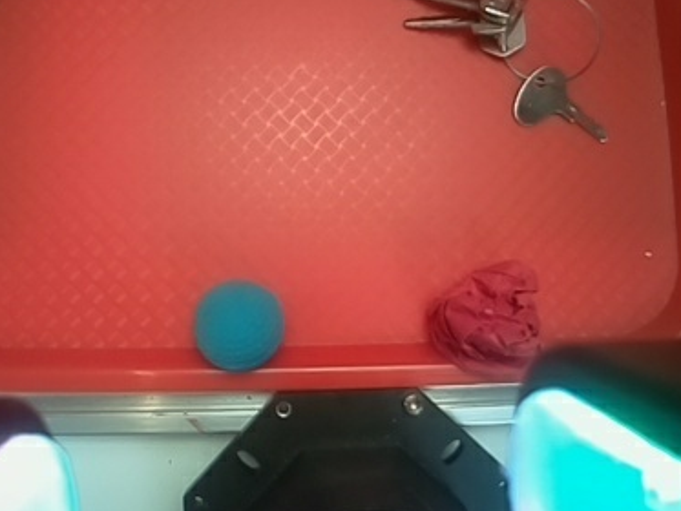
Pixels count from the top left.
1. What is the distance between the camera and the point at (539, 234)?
12.2 inches
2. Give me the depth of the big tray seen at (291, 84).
11.9 inches
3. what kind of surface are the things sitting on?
a red textured tray
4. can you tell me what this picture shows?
a robot gripper's view of a red tray holding a blue ball, a crumpled dark pink wad and some metal keys on a ring.
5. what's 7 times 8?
56
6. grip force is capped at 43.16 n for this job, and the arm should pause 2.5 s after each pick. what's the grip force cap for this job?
the grip force is capped at 43.16 n.
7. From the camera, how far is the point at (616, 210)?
12.3 inches
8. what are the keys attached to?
a thin metal ring
